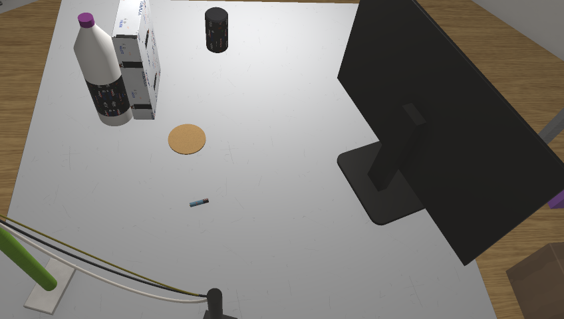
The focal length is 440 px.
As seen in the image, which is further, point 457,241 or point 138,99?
point 138,99

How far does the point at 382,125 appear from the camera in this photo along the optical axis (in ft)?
3.421

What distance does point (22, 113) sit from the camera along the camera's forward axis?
220.6 cm

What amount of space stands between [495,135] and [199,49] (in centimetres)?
90.1

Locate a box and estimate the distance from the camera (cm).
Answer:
(138, 56), 97.7 cm

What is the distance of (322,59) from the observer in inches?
53.62

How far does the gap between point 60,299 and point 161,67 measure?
26.73 inches

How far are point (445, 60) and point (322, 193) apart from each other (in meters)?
0.446

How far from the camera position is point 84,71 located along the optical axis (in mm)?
987

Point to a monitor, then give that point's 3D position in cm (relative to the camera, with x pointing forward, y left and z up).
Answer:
[438,133], at (86.6, -30.9, 5.2)

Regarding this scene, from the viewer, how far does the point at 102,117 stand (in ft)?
3.665

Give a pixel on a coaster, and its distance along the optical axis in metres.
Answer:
(187, 139), 1.137 metres

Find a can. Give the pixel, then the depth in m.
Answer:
(216, 29), 1.249 m

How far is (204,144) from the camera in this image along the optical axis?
1.138 metres

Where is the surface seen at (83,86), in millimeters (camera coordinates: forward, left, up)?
(1204, 545, 202)

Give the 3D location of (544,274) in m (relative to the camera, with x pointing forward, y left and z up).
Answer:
(1.762, -1.055, -0.464)

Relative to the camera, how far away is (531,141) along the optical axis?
26.51 inches

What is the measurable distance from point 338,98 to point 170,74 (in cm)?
48.9

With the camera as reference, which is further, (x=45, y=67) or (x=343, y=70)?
(x=45, y=67)

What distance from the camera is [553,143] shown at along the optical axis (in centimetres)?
247.4

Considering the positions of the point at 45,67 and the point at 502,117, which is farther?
the point at 45,67
